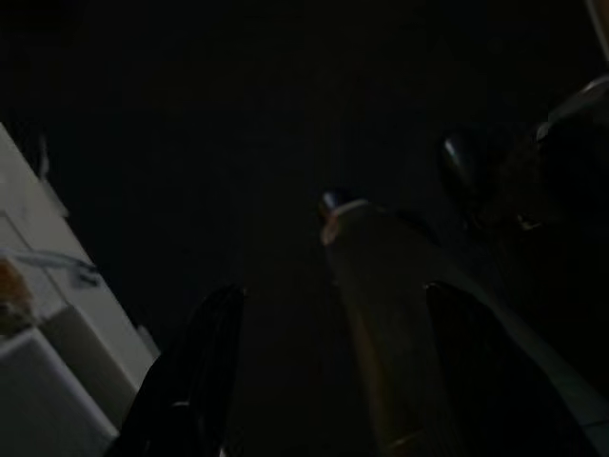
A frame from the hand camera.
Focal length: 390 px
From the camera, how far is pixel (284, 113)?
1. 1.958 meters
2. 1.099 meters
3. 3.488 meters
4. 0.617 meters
4
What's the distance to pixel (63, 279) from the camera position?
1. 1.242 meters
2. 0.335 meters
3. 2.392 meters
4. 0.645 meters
4
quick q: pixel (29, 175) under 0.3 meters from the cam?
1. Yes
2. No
2
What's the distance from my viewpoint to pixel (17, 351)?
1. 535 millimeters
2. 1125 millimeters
1
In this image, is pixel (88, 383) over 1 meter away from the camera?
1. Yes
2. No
2
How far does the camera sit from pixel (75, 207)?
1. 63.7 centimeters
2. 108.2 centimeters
1
